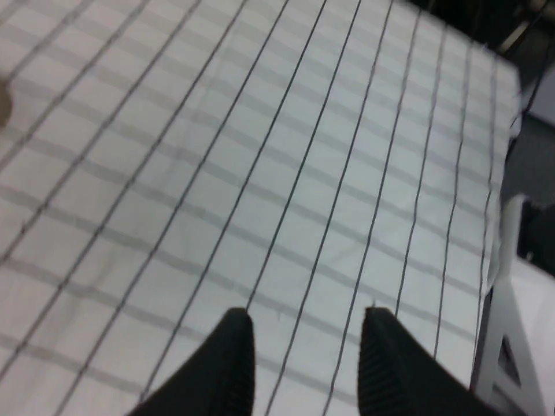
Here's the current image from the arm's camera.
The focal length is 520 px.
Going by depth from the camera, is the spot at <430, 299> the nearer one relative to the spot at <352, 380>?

no

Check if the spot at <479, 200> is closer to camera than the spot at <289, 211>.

no

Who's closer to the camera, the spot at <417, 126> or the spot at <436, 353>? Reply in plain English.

The spot at <436, 353> is closer.

